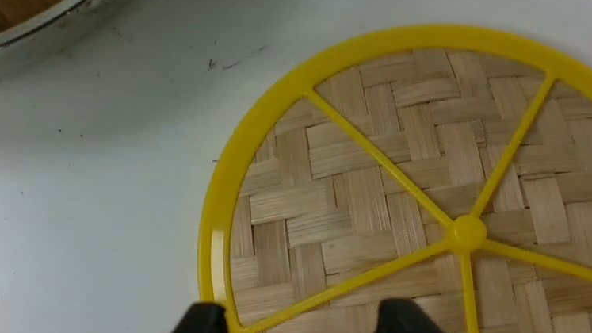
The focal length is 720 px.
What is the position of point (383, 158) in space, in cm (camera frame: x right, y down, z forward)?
(3.9, -0.4, 31.9)

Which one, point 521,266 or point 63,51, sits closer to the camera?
point 521,266

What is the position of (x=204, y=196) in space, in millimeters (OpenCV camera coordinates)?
(-45, 14, 347)

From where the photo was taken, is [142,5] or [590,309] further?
[142,5]

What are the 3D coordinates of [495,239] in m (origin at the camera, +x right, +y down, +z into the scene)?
(0.084, 0.031, 0.305)

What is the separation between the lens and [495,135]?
32.6cm

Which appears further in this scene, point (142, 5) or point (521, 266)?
point (142, 5)

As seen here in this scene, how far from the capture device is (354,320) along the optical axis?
11.72 inches

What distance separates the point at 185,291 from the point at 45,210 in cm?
8.1

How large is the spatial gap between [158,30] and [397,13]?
12.5cm

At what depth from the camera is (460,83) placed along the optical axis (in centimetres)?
33.9

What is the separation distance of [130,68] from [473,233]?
192 millimetres

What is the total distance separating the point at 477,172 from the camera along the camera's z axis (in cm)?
31.7

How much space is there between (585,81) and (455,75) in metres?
0.06

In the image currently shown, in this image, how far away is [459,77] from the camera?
34.3cm

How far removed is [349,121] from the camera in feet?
1.09

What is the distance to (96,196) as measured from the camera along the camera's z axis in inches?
13.73

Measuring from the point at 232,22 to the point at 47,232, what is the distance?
142 millimetres

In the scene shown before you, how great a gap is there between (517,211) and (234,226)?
123mm

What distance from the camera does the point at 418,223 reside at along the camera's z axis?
307 millimetres

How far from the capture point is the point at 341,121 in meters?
0.33
